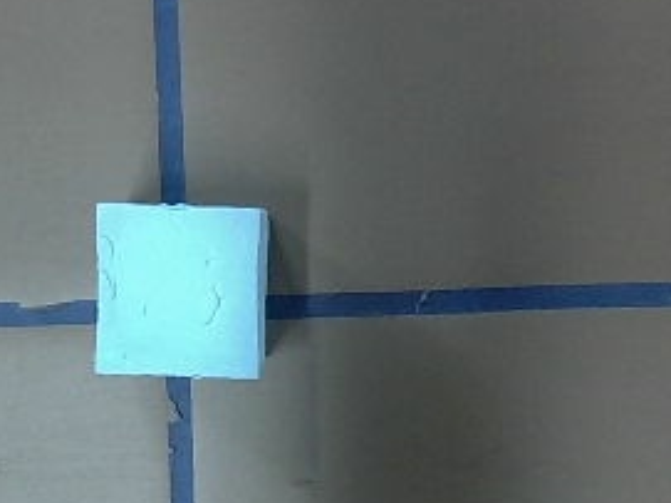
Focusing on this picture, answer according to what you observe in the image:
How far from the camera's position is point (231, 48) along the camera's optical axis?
463 millimetres

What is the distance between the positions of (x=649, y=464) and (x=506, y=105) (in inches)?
6.25

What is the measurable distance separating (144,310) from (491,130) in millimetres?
160

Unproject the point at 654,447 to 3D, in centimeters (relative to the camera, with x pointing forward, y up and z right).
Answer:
(47.2, -8.1, 13.2)

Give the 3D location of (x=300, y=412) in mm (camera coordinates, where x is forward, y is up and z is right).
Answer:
(468, -66, -14)

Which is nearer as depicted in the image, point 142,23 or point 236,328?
point 236,328

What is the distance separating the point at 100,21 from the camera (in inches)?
18.16

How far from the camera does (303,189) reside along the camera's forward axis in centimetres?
46.5

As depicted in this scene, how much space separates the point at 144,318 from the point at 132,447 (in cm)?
8.5

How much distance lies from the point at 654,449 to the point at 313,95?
201mm

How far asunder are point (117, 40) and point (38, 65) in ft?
0.11

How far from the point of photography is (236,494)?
18.46 inches

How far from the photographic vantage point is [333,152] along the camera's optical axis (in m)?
0.47

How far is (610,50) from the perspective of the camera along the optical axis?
46.7cm

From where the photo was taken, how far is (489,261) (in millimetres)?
468

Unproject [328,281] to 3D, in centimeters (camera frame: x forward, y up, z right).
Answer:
(46.7, -1.2, -0.3)

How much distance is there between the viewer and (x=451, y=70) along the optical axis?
0.47 meters

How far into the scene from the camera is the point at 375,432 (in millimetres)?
469

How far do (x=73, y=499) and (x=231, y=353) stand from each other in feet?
0.38

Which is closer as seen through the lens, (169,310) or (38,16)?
(169,310)
